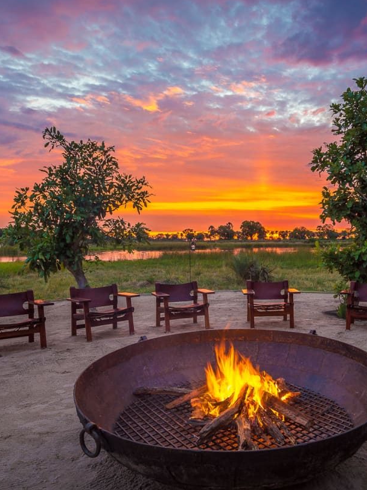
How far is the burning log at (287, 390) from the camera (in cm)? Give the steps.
Opposite edges: (275, 381), (299, 399)
Physical size: about 24.8 cm
Size in the image = sqrt((299 - 275)^2 + (399 - 381)^2) = 30 px
Focal length: about 380 px
Distance = focal length * physical size / size in the image = 380 * 24.8 / 30 = 314.1 cm
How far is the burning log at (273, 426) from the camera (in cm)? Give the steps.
Opposite edges: (260, 414), (283, 444)
Physical size: about 26.0 cm
Size in the image = sqrt((283 - 260)^2 + (444 - 414)^2) = 38 px
Distance = focal length * physical size / size in the image = 380 * 26.0 / 38 = 260.0 cm
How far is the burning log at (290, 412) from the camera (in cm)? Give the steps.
Opposite edges: (265, 396), (310, 426)
Physical size: about 40.4 cm
Size in the image = sqrt((310 - 265)^2 + (426 - 396)^2) = 54 px
Distance = focal length * physical size / size in the image = 380 * 40.4 / 54 = 284.3 cm
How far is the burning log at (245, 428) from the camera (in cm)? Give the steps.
Opposite edges: (241, 401), (252, 450)
Physical size: about 32.1 cm
Size in the image = sqrt((252 - 241)^2 + (450 - 401)^2) = 50 px
Distance = focal length * physical size / size in the image = 380 * 32.1 / 50 = 244.0 cm
